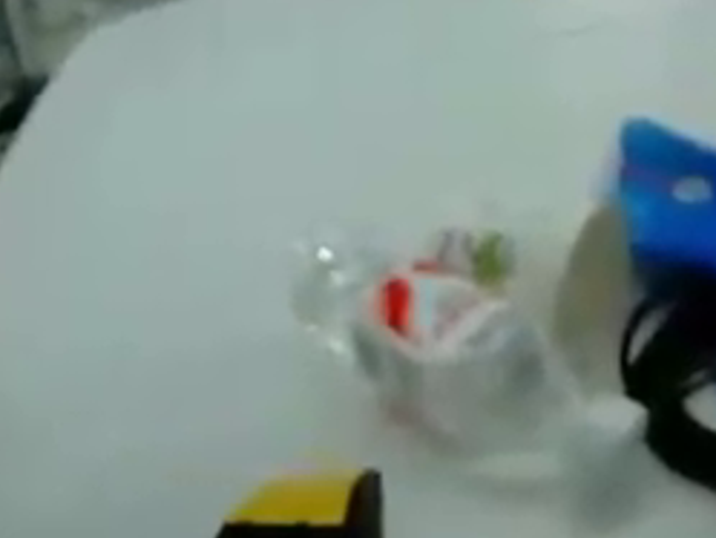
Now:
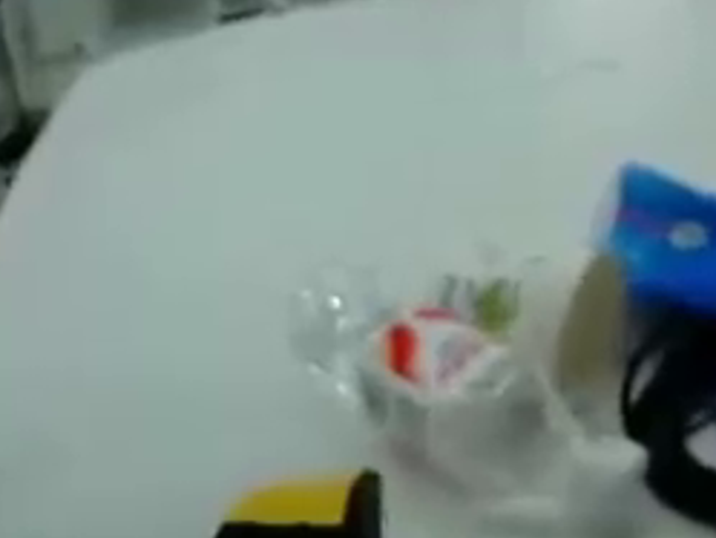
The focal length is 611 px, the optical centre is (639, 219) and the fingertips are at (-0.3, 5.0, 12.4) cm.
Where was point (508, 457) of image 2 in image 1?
[505, 416]
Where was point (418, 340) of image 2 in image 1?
[413, 295]
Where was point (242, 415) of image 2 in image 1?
[237, 377]
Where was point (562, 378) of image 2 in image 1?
[560, 333]
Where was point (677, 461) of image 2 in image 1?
[677, 422]
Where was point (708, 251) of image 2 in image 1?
[712, 207]
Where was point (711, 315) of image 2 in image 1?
[714, 272]
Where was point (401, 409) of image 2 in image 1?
[396, 367]
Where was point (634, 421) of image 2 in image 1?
[633, 380]
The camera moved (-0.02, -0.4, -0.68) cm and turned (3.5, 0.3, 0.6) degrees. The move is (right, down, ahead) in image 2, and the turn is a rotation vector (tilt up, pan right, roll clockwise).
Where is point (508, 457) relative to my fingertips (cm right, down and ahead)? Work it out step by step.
Same point in image 1: (505, 416)
Lens distortion: too large to triangulate
Depth by eye ≈ 23.0 cm
Right of the camera ≈ -5.3 cm
Down from the camera ≈ 9.6 cm
From the fingertips = (right, down, depth) − fingertips = (-5.3, 9.6, 23.0) − (-0.3, 5.0, 12.4) = (-5.0, 4.6, 10.6) cm
Between the fingers? no
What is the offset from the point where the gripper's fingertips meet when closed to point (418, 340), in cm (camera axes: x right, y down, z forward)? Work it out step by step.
Same point in image 1: (413, 295)
Lens distortion: too large to triangulate
Depth by eye ≈ 22.9 cm
Right of the camera ≈ -8.8 cm
Down from the camera ≈ 4.9 cm
From the fingertips = (right, down, depth) − fingertips = (-8.8, 4.9, 22.9) − (-0.3, 5.0, 12.4) = (-8.5, -0.1, 10.5) cm
Between the fingers? no
